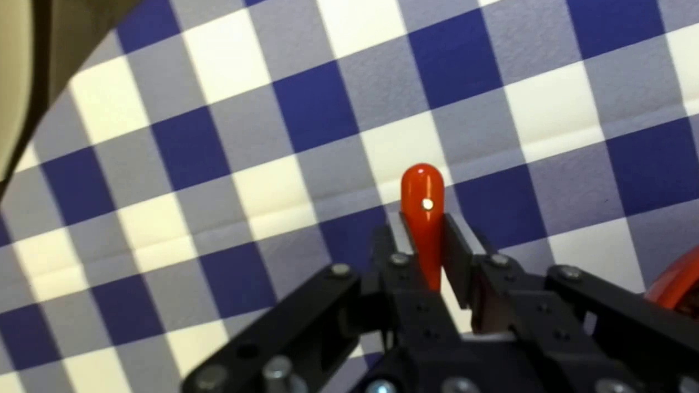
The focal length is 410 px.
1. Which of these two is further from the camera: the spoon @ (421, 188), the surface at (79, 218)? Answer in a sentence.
Ranking the spoon @ (421, 188) and the surface at (79, 218) by depth, the farther comes out as the surface at (79, 218).
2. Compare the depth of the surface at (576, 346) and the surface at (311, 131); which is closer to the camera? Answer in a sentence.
Of the surface at (311, 131) and the surface at (576, 346), the one nearer the lens is the surface at (576, 346).
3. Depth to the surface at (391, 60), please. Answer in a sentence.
From where the picture was taken, the surface at (391, 60) is about 22.6 centimeters away.
